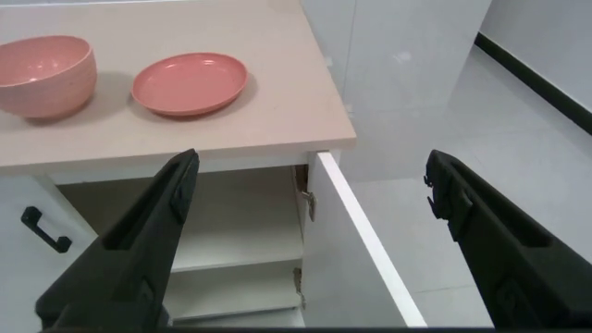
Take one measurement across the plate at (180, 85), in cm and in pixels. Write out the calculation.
Actual size ≈ 16.4 cm
Edges: (131, 92), (247, 76)
Size in the image = √((247 − 131)² + (92 − 76)²) = 117 px
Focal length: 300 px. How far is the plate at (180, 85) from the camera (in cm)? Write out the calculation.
Distance from the camera = focal length × actual size / size in the image = 300 × 16.4 / 117 = 42.1 cm
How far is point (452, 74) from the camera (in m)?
1.027
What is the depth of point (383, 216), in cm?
119.6
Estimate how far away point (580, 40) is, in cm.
144.8
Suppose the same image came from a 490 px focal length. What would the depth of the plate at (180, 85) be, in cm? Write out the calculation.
Distance from the camera = focal length × actual size / size in the image = 490 × 16.4 / 117 = 68.7 cm
